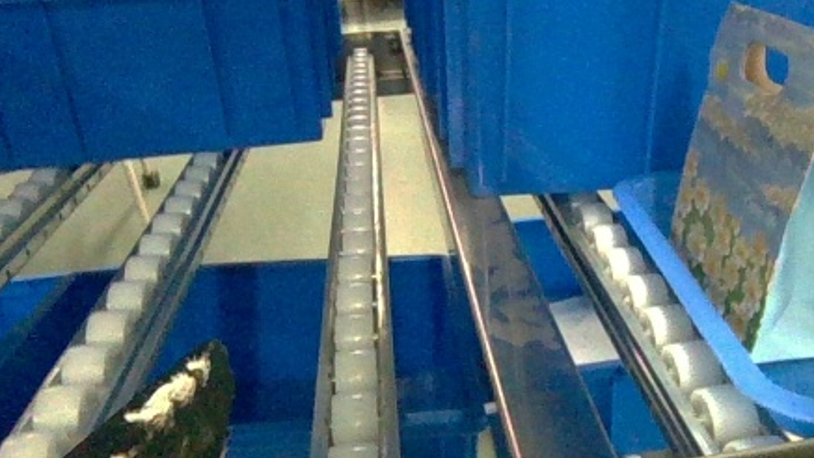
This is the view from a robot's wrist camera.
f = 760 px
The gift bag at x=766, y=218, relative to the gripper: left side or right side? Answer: right
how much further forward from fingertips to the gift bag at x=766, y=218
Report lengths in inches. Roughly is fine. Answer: 9 inches or so.
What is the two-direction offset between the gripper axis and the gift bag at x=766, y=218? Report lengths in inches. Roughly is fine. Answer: It's 5 inches to the right and 5 inches down.
